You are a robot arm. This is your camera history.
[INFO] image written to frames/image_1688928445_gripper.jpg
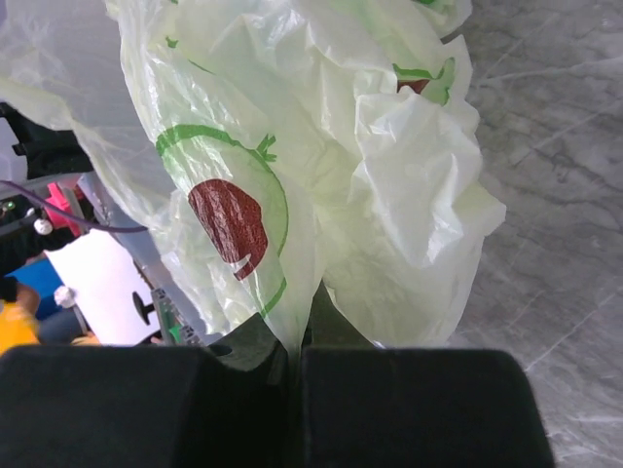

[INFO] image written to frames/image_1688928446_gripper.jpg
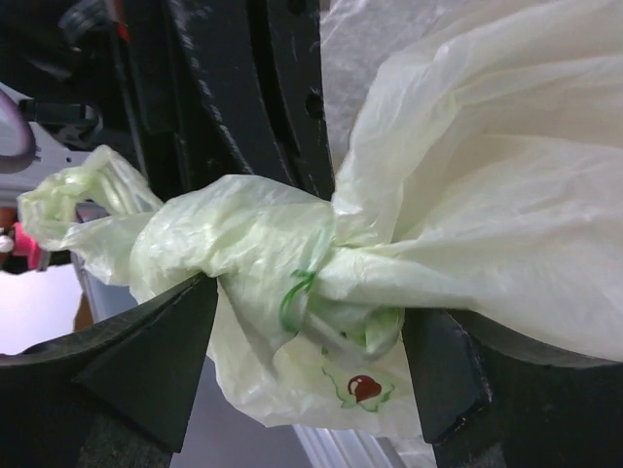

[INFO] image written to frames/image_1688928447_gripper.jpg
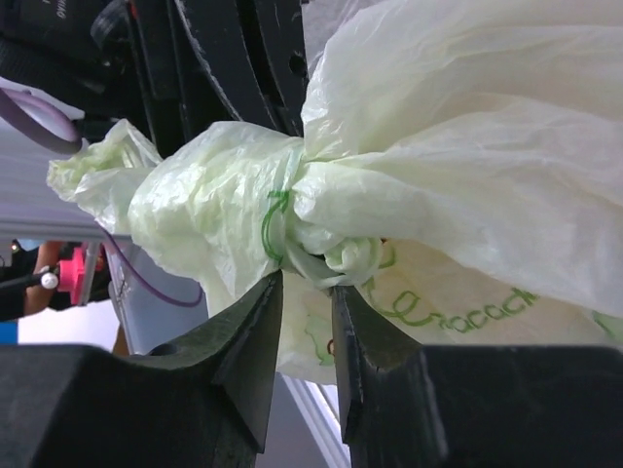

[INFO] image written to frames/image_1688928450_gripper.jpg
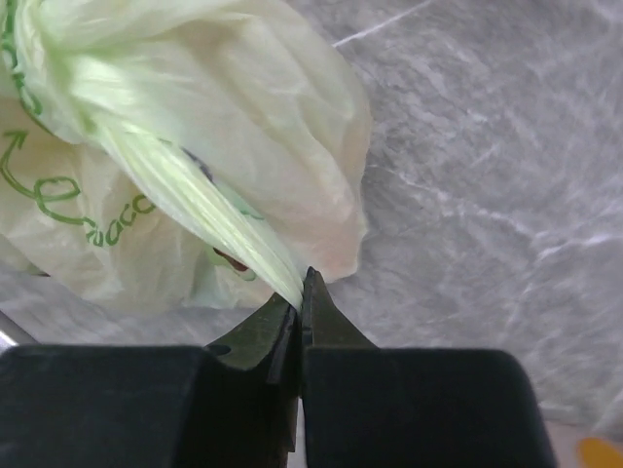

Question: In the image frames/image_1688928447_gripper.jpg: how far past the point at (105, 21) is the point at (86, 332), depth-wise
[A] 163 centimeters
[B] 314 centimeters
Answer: [A] 163 centimeters

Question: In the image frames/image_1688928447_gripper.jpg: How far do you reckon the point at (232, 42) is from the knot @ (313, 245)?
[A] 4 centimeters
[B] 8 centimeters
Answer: [B] 8 centimeters

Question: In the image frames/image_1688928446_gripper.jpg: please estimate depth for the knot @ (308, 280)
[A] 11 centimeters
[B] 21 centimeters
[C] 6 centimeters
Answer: [A] 11 centimeters

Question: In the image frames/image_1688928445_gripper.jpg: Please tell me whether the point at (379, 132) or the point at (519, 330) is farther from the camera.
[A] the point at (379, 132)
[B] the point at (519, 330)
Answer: [B] the point at (519, 330)

